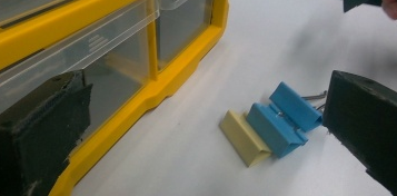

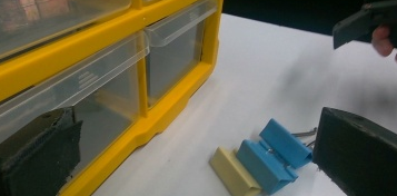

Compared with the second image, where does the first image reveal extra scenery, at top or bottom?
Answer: bottom
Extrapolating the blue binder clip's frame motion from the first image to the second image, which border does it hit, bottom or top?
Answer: bottom
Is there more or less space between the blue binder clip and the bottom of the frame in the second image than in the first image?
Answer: less
